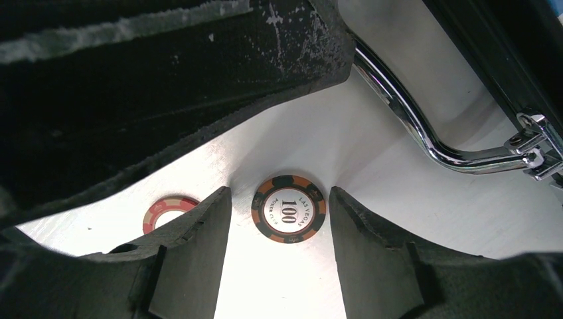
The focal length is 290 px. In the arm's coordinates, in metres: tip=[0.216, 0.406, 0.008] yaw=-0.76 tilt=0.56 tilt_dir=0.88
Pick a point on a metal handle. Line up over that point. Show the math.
Metal handle: pixel (495, 159)
Spot straight below the gripper: (281, 190)
Error right in the image ≈ 0.093 m
Error up in the image ≈ 0.026 m
Image right, in the arm's axes = (cos(yaw), sin(yaw)) = (cos(-0.76), sin(-0.76)) = (0.725, -0.689)
Image up, in the arm's axes = (-sin(yaw), cos(yaw)) = (0.689, 0.725)
Move = error right × image right + error up × image up = 0.093 × (0.725, -0.689) + 0.026 × (0.689, 0.725) = (0.085, -0.045) m
New position = tip + move = (0.216, 0.406) + (0.085, -0.045) = (0.301, 0.361) m
Length of the move = √(0.085² + (-0.045)²) = 0.096 m
Lined up before the move (within 0.02 m)? 0.096 ≥ 0.02, so no
